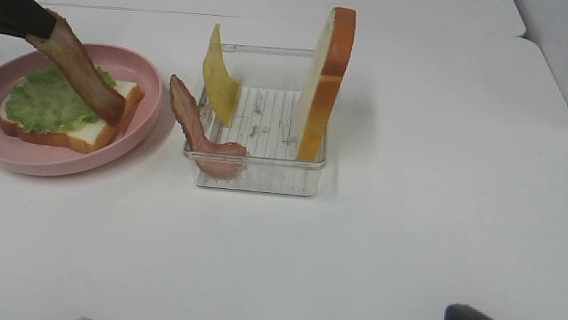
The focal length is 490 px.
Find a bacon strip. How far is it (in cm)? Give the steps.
Position in the image: (63, 48)
Edges: (51, 35), (123, 111)
Apparent size = √((123 - 51)² + (111 - 35)²) = 105 px
Physical size ≈ 10.5 cm
Distance from the camera = focal length · physical size / apparent size = 490 · 10.5 / 105 = 49.0 cm
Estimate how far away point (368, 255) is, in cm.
43.3
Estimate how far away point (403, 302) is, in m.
0.402
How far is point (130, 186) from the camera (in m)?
0.485
